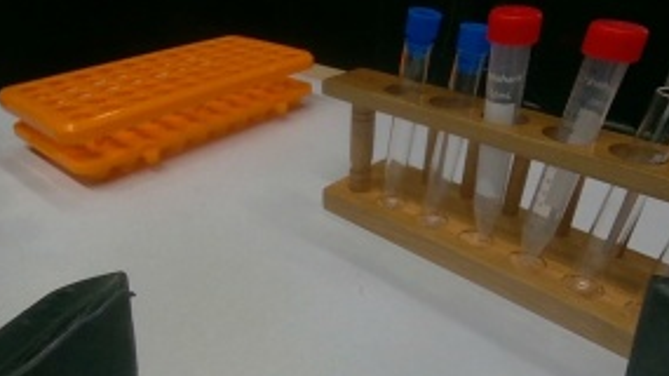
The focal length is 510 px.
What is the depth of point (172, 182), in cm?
37.6
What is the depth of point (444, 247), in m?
0.28
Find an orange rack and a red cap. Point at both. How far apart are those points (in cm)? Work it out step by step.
Orange rack: pixel (118, 113), depth ≈ 35.7 cm
Red cap: pixel (613, 36), depth ≈ 18.9 cm
Offset in the image plane ≈ 25.4 cm
Depth offset = 35.7 - 18.9 = 16.8 cm
Total distance = √(offset in the image plane² + depth offset²) = √(25.4² + 16.8²) = 30.5 cm
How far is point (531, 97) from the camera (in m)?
2.06
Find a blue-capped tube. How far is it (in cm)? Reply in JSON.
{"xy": [423, 22], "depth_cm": 24.2}
